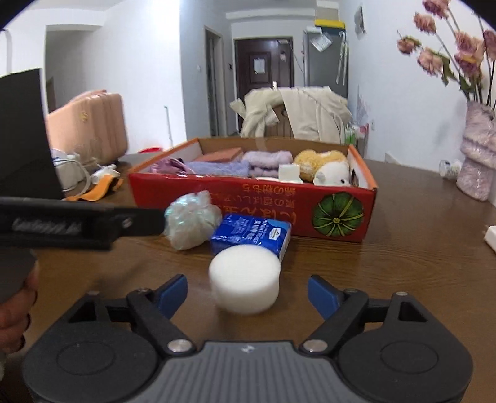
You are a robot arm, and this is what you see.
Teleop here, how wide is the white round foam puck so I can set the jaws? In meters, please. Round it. roughly 0.06 meters
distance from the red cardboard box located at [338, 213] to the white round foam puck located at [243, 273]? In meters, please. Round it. roughly 0.13 meters
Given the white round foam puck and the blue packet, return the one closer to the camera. the white round foam puck
